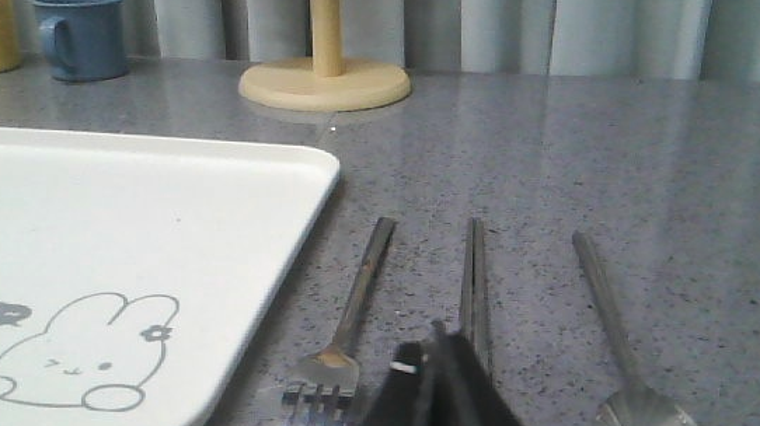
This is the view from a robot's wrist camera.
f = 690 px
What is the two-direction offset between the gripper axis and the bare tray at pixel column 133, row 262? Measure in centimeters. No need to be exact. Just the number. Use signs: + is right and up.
-14, -7

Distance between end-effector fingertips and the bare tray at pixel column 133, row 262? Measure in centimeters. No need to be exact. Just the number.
25

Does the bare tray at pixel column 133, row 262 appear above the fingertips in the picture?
yes

